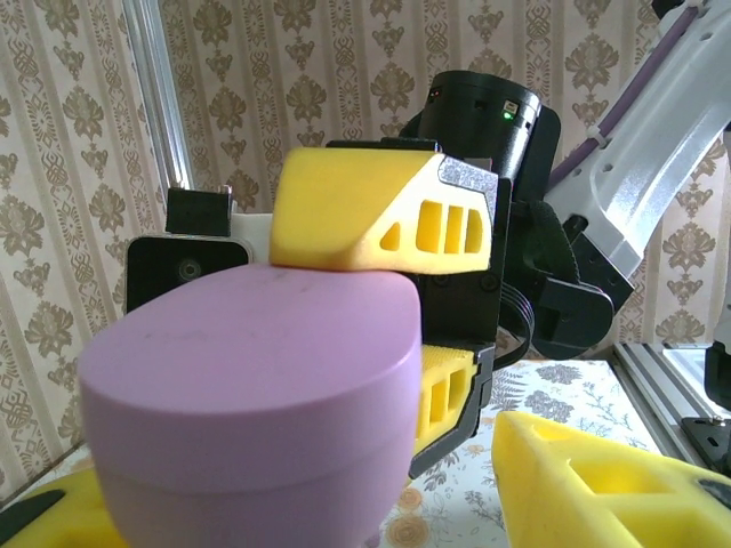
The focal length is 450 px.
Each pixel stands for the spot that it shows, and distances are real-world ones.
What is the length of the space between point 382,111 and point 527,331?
571 millimetres

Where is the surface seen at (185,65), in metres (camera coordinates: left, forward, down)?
(0.309, 0.741, -0.351)

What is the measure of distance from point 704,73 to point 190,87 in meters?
0.733

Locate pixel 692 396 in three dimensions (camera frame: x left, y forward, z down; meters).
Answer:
(-0.411, 0.560, 0.155)

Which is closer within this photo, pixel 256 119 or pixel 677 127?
pixel 677 127

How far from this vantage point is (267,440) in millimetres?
38

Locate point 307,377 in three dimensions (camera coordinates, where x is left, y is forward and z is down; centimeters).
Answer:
(0.6, 4.2, 1.0)

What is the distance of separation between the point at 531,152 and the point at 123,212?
0.662 meters

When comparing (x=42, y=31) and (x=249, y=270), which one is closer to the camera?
(x=249, y=270)

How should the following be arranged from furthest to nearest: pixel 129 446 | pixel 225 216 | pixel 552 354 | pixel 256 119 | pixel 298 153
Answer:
pixel 256 119, pixel 552 354, pixel 225 216, pixel 298 153, pixel 129 446

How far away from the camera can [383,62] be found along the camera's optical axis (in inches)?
26.56

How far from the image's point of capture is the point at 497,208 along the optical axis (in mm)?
132

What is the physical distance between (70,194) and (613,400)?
2.547 feet

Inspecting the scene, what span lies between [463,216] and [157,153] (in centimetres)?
79.1

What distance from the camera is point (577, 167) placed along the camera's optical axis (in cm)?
26.5

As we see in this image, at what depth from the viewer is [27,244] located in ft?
1.785

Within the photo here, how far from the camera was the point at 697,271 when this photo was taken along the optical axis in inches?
25.84

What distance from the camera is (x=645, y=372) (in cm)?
62.3

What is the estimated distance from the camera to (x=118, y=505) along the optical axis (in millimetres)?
45

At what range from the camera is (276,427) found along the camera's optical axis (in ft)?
0.125

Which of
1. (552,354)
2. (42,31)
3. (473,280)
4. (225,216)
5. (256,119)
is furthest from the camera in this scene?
(256,119)

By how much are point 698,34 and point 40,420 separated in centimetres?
74.4

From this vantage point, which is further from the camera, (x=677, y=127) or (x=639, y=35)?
(x=639, y=35)
